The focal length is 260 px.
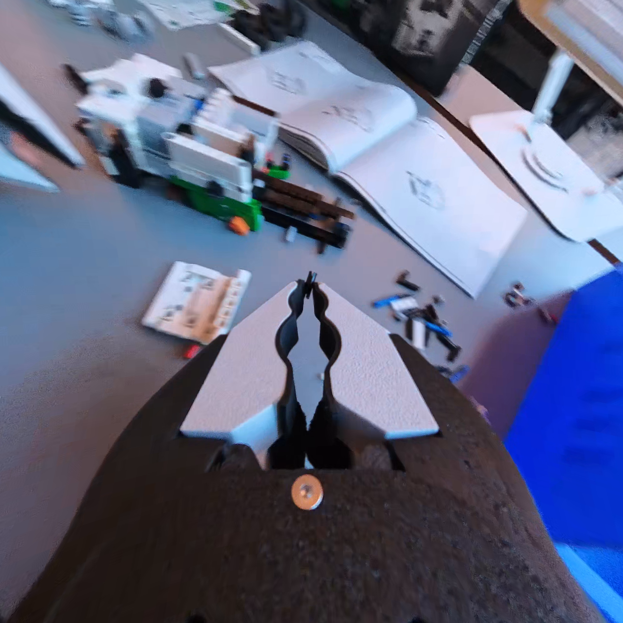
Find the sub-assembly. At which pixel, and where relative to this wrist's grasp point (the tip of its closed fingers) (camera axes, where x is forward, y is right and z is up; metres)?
(199,303), offset (0.041, -0.082, -0.009)

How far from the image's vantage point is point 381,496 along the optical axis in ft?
0.160

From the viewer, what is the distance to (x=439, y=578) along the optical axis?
0.131ft

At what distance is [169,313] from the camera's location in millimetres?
186

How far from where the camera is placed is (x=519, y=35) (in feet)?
2.994

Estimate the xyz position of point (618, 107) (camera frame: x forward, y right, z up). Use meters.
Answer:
(2.044, 2.401, 1.592)

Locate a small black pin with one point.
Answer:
(309, 280)

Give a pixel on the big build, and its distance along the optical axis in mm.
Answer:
(175,148), 176 mm

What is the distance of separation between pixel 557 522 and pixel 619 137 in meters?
3.449

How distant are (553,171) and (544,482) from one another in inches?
16.01

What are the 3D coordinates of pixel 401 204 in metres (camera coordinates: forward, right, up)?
(0.279, 0.097, 0.114)

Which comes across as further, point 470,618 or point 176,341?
point 176,341

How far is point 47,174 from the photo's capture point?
21.2cm

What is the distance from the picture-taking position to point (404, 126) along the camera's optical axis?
1.079 feet

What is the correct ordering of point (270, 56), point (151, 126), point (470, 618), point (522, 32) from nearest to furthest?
point (470, 618) < point (151, 126) < point (270, 56) < point (522, 32)

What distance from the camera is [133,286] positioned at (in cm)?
19.4

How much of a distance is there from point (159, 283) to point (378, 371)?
7.28 inches

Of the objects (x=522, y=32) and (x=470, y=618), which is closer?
(x=470, y=618)

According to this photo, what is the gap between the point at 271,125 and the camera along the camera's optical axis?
0.203 metres

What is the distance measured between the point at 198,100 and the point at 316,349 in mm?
205
